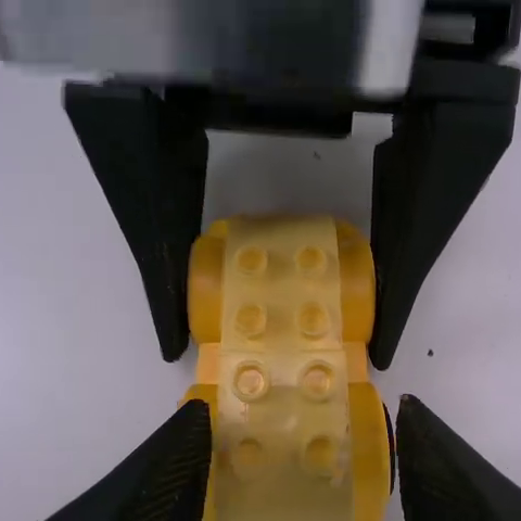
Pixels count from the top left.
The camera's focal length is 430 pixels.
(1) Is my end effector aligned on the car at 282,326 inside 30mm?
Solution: Yes.
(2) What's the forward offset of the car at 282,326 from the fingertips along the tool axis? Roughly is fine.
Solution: 22mm.
